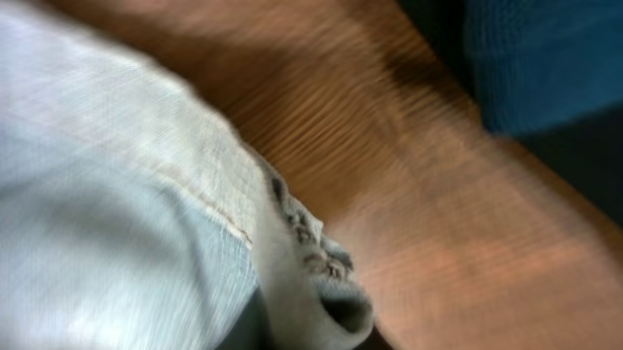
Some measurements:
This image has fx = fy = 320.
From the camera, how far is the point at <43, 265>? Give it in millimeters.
135 millimeters.
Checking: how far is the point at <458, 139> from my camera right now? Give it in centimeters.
9.1 centimeters.
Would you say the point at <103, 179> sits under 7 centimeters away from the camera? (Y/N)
N.
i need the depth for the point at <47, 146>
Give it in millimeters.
109 millimeters.
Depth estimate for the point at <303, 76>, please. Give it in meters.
0.088 meters.
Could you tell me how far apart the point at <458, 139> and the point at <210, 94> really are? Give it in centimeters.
7.4 centimeters.
